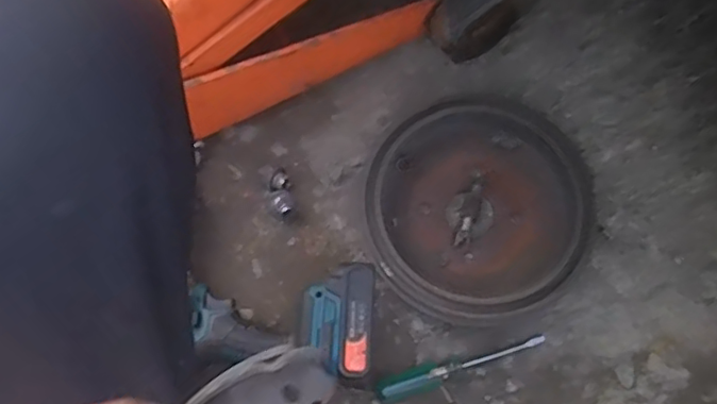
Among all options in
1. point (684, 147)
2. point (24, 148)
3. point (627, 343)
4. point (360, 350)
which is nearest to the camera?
point (24, 148)

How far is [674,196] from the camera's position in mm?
706

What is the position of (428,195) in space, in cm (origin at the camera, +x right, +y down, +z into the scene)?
(7.6, -0.8, 69.8)

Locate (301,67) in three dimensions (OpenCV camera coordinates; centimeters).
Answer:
(-5.9, -14.0, 66.1)

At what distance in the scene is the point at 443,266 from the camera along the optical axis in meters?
0.674

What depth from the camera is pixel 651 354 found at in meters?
0.651

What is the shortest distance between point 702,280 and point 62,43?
2.136ft

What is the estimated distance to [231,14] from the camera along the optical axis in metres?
0.584

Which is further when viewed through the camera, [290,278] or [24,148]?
[290,278]

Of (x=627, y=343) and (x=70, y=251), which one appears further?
(x=627, y=343)

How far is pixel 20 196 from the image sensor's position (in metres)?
0.262

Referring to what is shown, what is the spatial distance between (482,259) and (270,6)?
336 mm

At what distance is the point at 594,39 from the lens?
760mm

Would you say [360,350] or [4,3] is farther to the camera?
[360,350]

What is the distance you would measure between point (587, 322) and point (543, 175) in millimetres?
162

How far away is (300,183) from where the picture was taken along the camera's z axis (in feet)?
2.364

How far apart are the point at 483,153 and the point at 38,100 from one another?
0.519m

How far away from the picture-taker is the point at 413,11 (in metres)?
0.683

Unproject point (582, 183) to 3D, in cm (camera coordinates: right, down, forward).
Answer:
(23.4, -1.9, 66.7)

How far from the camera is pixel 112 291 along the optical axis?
27.5 centimetres

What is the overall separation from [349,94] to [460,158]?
5.91 inches

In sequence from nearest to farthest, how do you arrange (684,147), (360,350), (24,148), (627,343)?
(24,148) < (360,350) < (627,343) < (684,147)

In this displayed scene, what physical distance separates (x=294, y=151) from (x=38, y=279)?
1.568 ft
